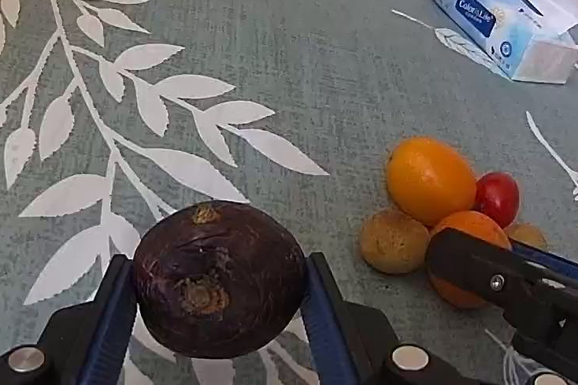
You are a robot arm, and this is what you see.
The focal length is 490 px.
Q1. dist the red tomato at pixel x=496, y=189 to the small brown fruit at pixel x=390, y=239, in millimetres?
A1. 75 millimetres

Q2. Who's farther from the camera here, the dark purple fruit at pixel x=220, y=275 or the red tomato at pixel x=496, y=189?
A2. the red tomato

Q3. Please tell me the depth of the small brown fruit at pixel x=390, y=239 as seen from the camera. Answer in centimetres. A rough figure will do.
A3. 17 centimetres

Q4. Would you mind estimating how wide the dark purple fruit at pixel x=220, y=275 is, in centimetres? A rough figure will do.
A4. 4 centimetres

